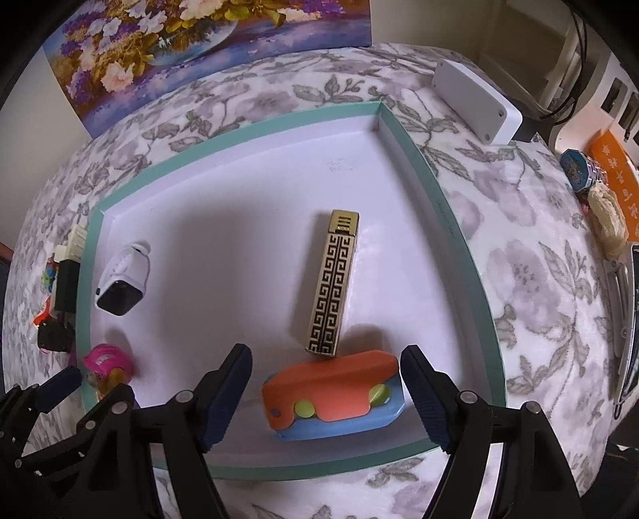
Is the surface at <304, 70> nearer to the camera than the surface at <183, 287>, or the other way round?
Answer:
The surface at <183, 287> is nearer.
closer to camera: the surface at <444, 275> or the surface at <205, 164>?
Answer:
The surface at <444, 275>, it seems.
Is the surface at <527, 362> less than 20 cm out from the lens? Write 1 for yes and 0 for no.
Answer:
1
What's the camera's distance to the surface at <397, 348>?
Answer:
It's about 13.1 cm away.
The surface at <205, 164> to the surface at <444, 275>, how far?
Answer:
That's roughly 20.3 cm.
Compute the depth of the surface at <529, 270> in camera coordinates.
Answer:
I'd estimate 13.7 cm.
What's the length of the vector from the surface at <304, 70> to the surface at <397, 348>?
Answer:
roughly 32.5 cm
